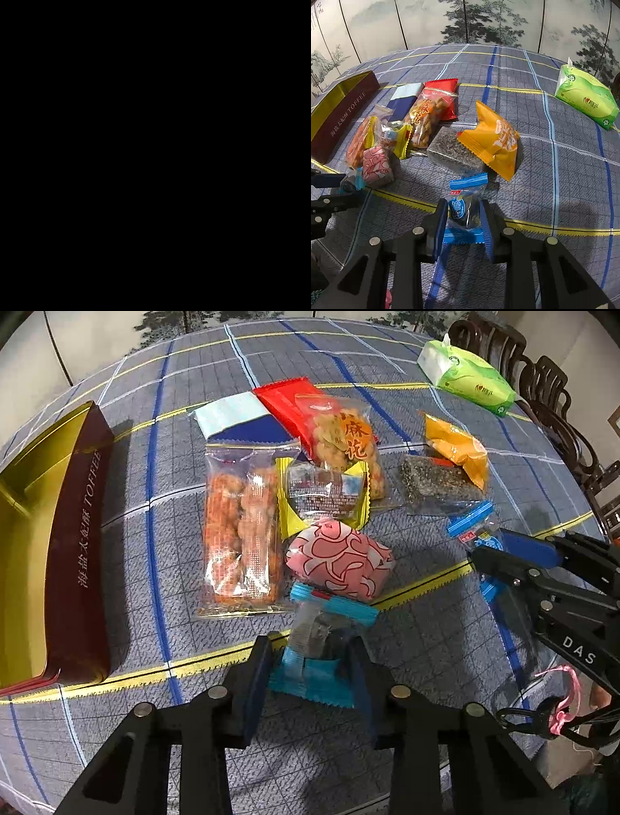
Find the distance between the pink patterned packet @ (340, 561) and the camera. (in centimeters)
11.9 cm from the camera.
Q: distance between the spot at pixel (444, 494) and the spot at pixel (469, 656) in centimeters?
10.4 cm
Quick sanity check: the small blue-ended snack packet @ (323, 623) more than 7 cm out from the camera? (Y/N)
Y
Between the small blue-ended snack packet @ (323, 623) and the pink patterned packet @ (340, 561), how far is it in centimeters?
My estimate is 3.0 cm.
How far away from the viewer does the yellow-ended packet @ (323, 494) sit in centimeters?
12.4 cm or so.
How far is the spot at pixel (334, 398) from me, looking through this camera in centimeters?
It's about 16.8 cm away.
